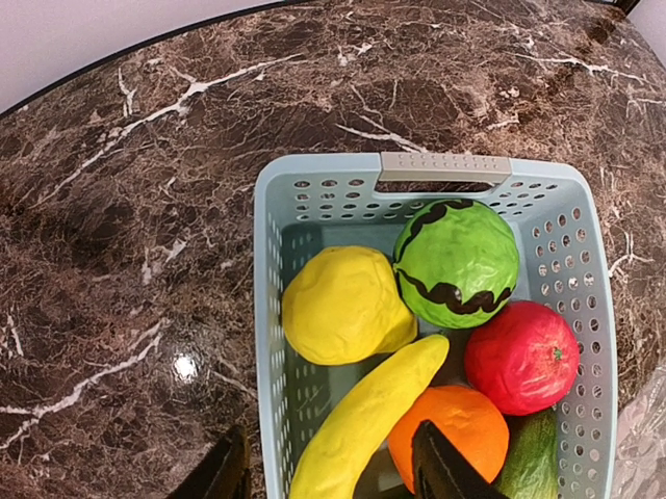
**Question:** How far ahead, along the approach direction, is the basket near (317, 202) from the gripper fingers, in inches? Reply in plain English.
**Answer:** 5.6 inches in the pointing direction.

**Question:** The striped green melon sideways from the fingers: how far, in inches? Reply in plain English.
**Answer:** Around 2.6 inches to the right.

**Question:** Hey, is the glossy round orange within 8 inches of your fingertips right now? Write 1 for yes and 0 for no.
**Answer:** 1

**Question:** Which direction along the image's vertical axis must the gripper shift to point at the food near (336, 456)? Reply in plain English.
**Answer:** Looks like down.

**Question:** I'm trying to aim at the basket — tell me the sideways and up/down shift. Answer in inches. Reply in plain English.
**Answer:** Move 0.3 inches to the left and 1.1 inches up.

